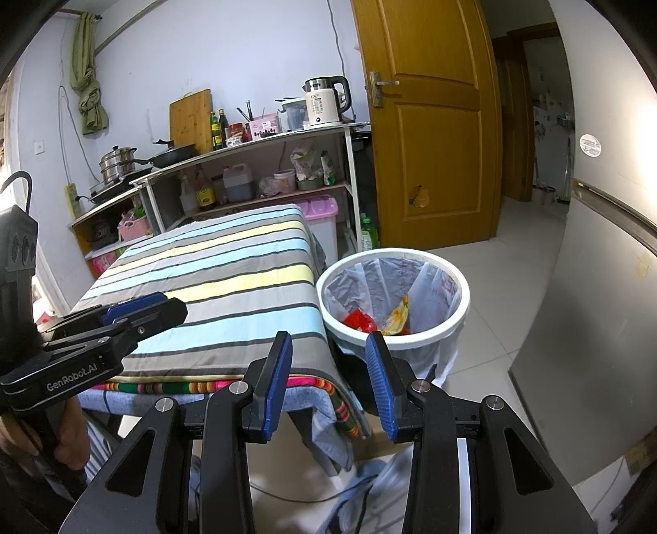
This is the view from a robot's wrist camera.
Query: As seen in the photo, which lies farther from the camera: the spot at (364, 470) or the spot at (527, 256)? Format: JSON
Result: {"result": "spot at (527, 256)"}
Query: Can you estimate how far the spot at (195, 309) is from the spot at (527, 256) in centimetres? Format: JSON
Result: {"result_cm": 166.5}
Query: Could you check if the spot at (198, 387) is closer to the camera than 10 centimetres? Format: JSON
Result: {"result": false}
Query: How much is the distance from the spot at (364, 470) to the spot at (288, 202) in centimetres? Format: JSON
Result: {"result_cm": 130.2}
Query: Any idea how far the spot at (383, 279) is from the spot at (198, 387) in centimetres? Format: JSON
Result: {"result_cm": 38.3}
